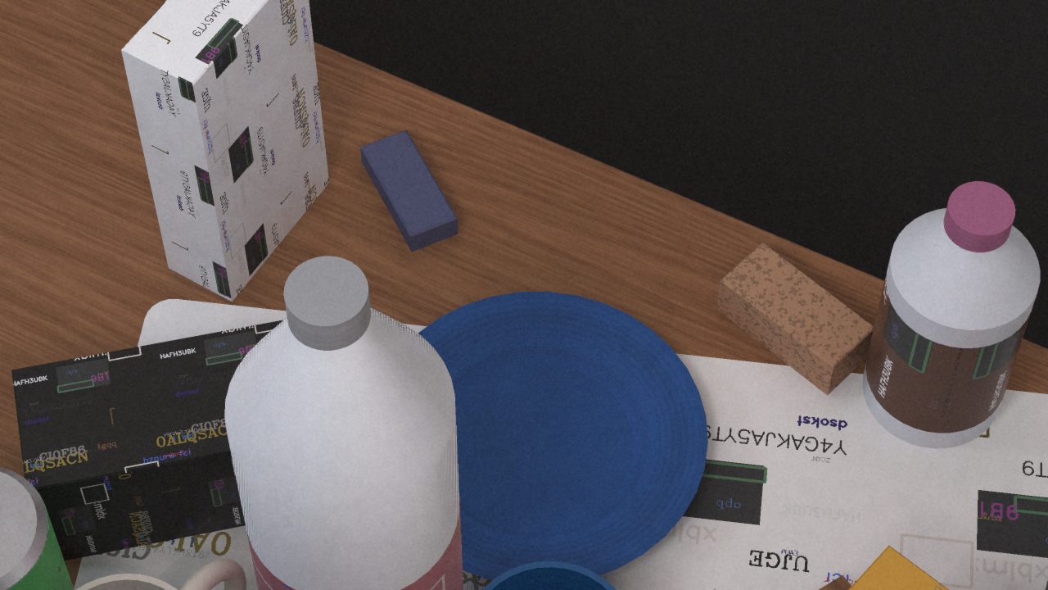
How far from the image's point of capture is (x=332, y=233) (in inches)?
48.41

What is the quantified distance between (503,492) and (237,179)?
199 mm

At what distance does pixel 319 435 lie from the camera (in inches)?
33.83

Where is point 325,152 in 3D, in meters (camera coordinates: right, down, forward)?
(-0.103, -0.074, 1.224)

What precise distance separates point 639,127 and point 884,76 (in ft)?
0.770

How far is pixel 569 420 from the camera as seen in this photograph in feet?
3.808

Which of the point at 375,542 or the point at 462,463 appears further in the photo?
the point at 462,463

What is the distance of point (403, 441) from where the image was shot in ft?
2.858

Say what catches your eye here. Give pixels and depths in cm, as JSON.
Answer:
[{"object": "box", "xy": [133, 441], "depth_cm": 107.6}]

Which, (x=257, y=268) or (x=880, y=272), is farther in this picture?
(x=880, y=272)

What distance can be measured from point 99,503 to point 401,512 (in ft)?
0.802

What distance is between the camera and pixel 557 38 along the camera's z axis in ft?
5.587

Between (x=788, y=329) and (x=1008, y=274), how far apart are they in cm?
13.5

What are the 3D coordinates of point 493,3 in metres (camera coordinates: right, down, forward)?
(-0.022, -0.211, 1.708)

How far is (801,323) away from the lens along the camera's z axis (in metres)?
1.165

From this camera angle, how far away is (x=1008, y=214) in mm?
1047

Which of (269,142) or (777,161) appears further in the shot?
(777,161)

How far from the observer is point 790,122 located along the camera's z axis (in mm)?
1646
